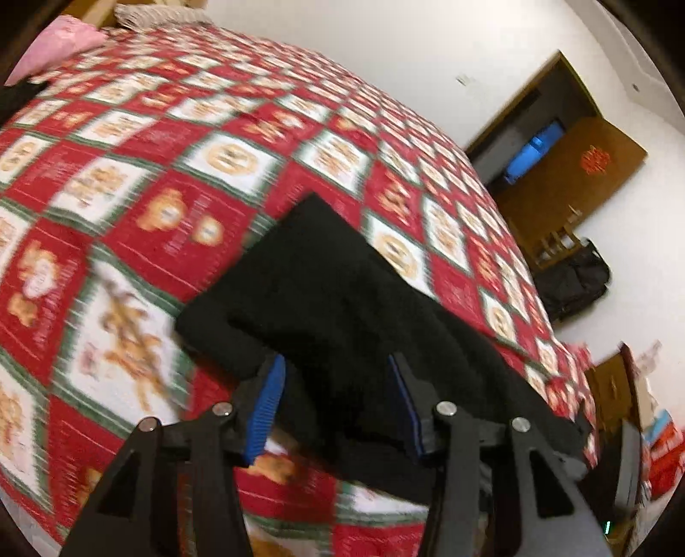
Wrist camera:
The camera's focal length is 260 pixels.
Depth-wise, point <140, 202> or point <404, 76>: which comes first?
point <140, 202>
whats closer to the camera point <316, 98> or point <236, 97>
point <236, 97>
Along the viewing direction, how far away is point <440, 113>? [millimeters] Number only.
1699
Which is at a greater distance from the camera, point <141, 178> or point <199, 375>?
point <141, 178>
